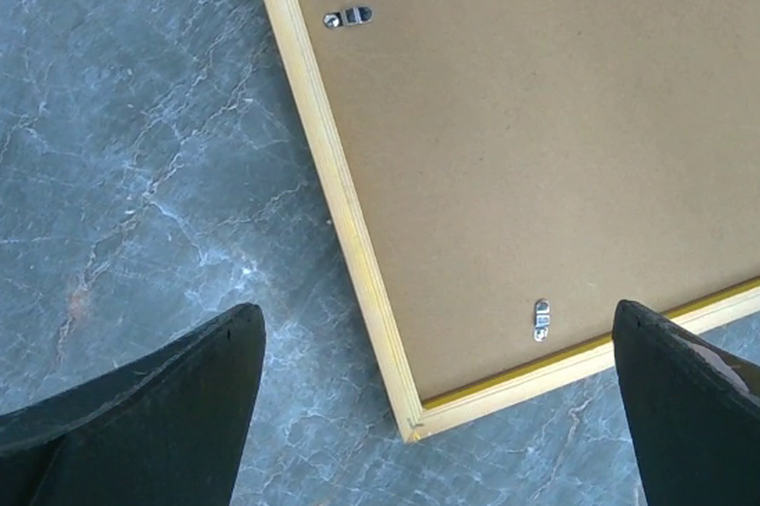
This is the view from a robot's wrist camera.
Laterally, the small metal clip at (355,15) lies away from the gripper tips by 4.1 cm left.
Ignoring sideways offset, the small metal clip at (355,15) is ahead of the fingertips along the tool axis by 19.1 cm.
